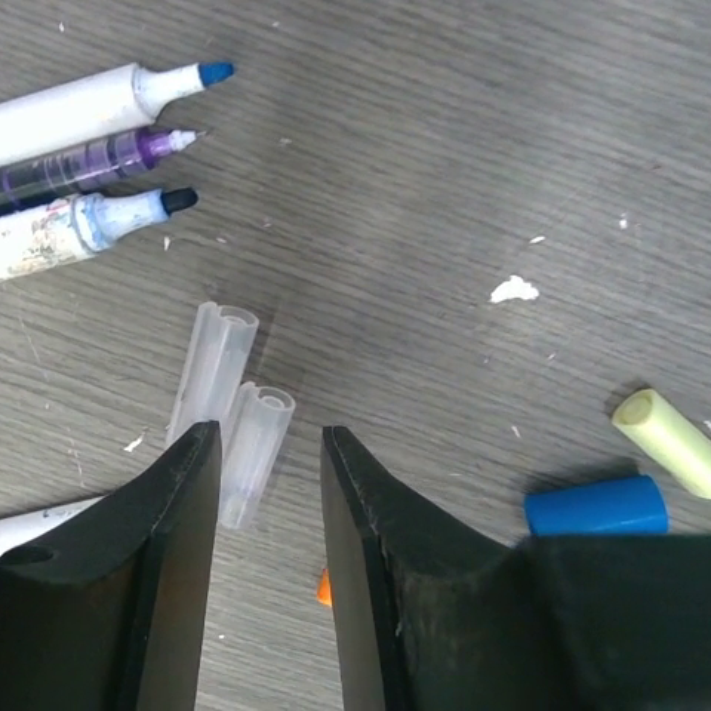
Q1. Looking at this frame, how far are the fingertips from the blue cap at pixel (x=608, y=507), in inches?
A1. About 3.4 inches from the blue cap at pixel (x=608, y=507).

